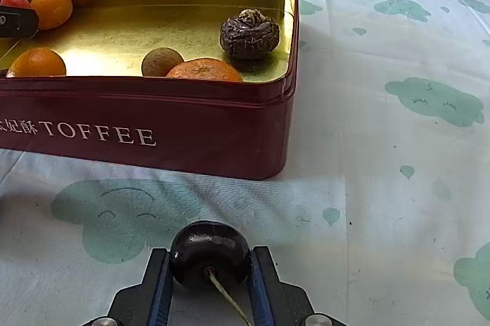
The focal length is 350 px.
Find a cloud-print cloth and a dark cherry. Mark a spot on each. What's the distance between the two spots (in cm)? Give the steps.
Cloud-print cloth: pixel (466, 182), depth ~ 14.4 cm
Dark cherry: pixel (210, 252), depth ~ 11.1 cm
Difference across the image ~ 13.2 cm
Depth difference = 14.4 - 11.1 = 3.3 cm
Straight-line distance = sqrt(difference across the image**2 + depth difference**2) = sqrt(13.2**2 + 3.3**2) = 13.6 cm
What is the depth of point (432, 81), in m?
0.20
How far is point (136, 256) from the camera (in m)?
0.13
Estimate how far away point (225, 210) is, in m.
0.15
